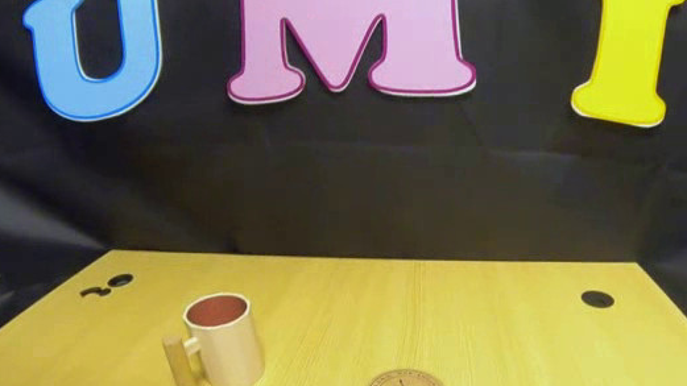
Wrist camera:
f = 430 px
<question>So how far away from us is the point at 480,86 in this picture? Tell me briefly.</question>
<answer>That's 57.0 centimeters.</answer>
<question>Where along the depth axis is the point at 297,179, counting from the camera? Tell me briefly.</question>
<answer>It's roughly 68.7 centimeters from the lens.</answer>
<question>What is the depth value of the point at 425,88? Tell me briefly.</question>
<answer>58.3 centimeters or so.</answer>
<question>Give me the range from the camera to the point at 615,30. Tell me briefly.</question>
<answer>Approximately 48.3 centimeters.</answer>
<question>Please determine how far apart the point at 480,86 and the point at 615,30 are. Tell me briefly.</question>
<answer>It comes to 23.3 centimeters.</answer>
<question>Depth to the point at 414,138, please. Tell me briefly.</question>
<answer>The camera is 62.3 centimeters from the point at 414,138.</answer>
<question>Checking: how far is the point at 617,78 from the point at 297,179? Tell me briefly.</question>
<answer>It comes to 53.2 centimeters.</answer>
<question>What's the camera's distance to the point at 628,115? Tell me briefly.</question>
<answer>53.2 centimeters or so.</answer>
